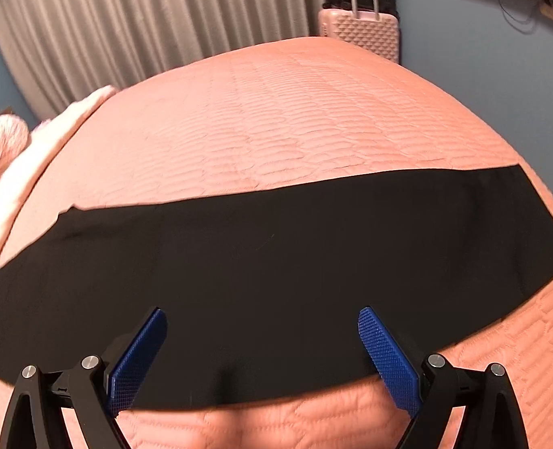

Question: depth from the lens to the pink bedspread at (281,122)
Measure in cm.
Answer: Its depth is about 35.0 cm.

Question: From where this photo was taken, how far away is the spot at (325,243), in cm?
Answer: Its depth is about 20.3 cm.

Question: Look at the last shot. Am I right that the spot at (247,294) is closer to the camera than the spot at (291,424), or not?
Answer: Nope

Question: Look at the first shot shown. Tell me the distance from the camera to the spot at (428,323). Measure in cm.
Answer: Approximately 14.5 cm.

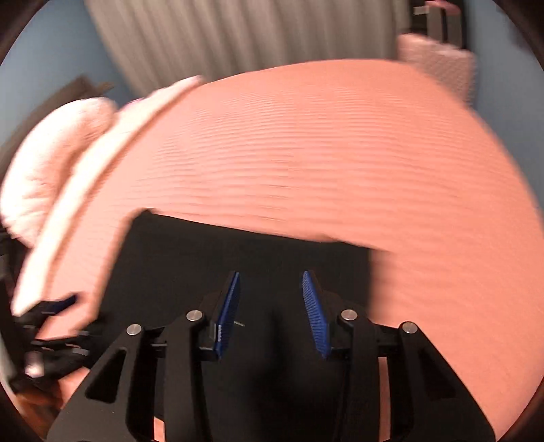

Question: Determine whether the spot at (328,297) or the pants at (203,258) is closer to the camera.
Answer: The spot at (328,297) is nearer.

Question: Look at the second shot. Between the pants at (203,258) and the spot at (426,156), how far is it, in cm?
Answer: The distance is about 28.7 cm.

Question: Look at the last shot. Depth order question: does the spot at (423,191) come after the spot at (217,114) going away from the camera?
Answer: Nope

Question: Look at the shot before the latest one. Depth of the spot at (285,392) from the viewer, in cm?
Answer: 13.3 cm or so.

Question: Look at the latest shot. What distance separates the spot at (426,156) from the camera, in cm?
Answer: Somewhere near 20.1 cm.

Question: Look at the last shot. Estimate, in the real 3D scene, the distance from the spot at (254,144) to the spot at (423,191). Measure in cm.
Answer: It's about 23.8 cm.

